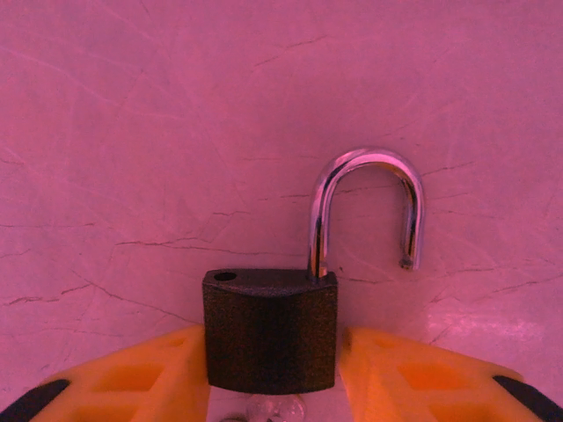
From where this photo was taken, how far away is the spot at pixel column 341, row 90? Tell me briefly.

77 mm, roughly.

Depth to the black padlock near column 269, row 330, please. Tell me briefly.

Somewhere near 78 mm.

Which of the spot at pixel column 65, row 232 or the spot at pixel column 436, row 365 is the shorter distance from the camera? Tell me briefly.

The spot at pixel column 436, row 365, I think.

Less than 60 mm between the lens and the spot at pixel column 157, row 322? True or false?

false

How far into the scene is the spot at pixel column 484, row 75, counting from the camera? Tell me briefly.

It's roughly 74 mm from the lens.

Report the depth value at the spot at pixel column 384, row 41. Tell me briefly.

That's 74 mm.

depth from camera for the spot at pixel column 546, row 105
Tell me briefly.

About 74 mm from the camera.

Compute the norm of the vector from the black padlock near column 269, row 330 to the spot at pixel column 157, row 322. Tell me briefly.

Close to 36 mm.

